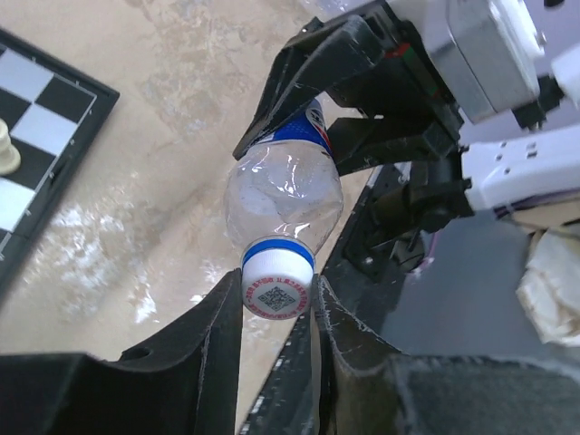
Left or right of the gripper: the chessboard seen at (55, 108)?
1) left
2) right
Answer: 1) left
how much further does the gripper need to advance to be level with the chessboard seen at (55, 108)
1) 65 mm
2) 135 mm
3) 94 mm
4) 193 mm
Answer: 4) 193 mm
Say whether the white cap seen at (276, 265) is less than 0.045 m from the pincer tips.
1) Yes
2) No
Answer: 1) Yes
